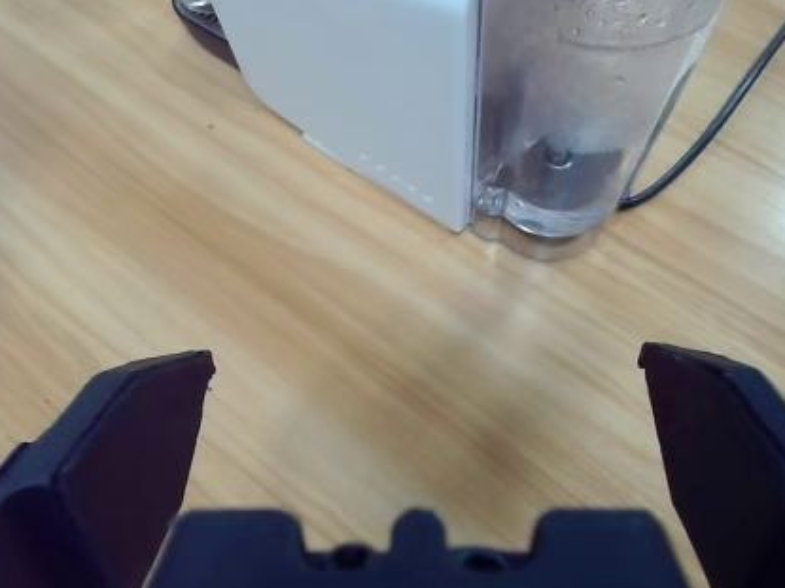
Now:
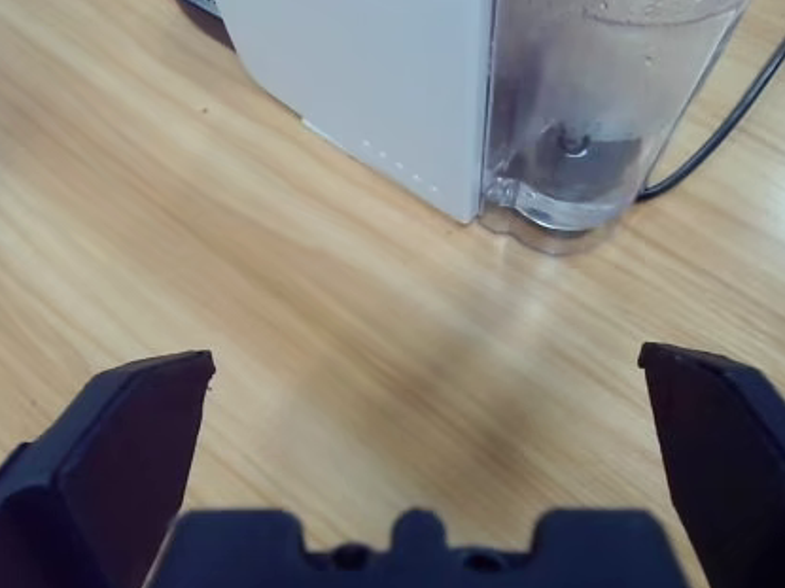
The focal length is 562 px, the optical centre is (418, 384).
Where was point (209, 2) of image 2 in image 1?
[215, 26]
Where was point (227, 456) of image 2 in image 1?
[238, 456]
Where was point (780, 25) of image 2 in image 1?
[756, 44]
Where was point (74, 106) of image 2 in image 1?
[87, 123]
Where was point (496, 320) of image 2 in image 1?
[487, 322]
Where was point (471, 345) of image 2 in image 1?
[464, 346]
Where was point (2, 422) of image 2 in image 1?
[18, 420]
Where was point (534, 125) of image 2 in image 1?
[519, 140]
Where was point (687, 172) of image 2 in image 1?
[667, 182]
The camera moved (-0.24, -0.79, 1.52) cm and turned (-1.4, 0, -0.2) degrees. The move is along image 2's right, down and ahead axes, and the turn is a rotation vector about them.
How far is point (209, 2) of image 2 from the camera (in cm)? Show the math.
In image 1: (215, 26)
Lens distortion: small
Corrected for the turn = (215, 26) rotated by (1.4, 0, 0.2) degrees = (213, 6)
Shift in x = 213 − 209 = 4 px, too small to triangulate
Depth by eye ≈ 34.2 cm
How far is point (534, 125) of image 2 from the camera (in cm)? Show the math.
In image 1: (519, 140)
Lens distortion: small
Corrected for the turn = (519, 140) rotated by (1.4, 0, 0.2) degrees = (521, 124)
Shift in x = 521 − 534 = -13 px
Pixels from centre = 521 − 418 = 103 px
Depth = (focal length × move right − pixels from centre × move ahead) / shift = (562 × (-0.24) − 103 × 1.52) / (-13) = (-134.88 − 156.56) / (-13) = -291.44 / (-13) = 22.4 cm
